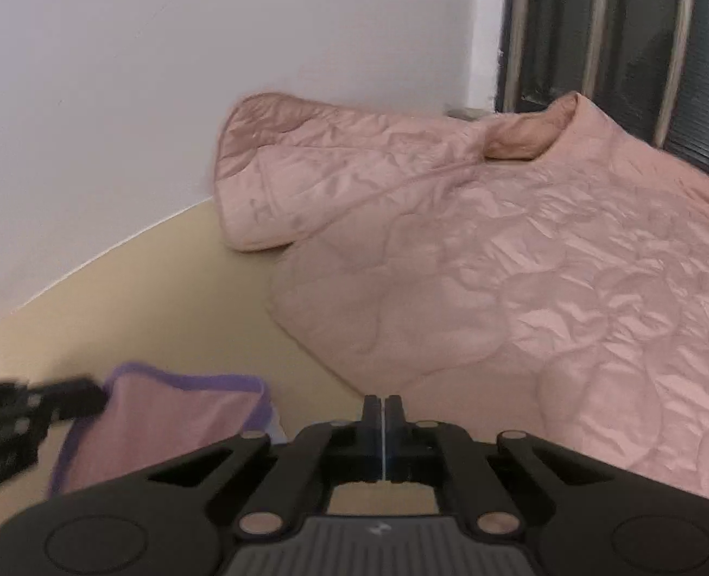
Q1. Camera-to-surface at (482, 96) range?
A1. 738 mm

Q2. depth from camera for the surface at (652, 48)
A2. 408 mm

Q3. Estimate depth: the surface at (622, 359).
A3. 225 mm

Q4. What's the distance between the surface at (280, 40) and the surface at (622, 359)?
A4. 475 mm

Q5. nearer the camera? the surface at (344, 470) or the surface at (92, 21)
A5. the surface at (344, 470)

Q6. Which has more distance from the camera: the surface at (469, 498) or the surface at (280, 40)?
A6. the surface at (280, 40)

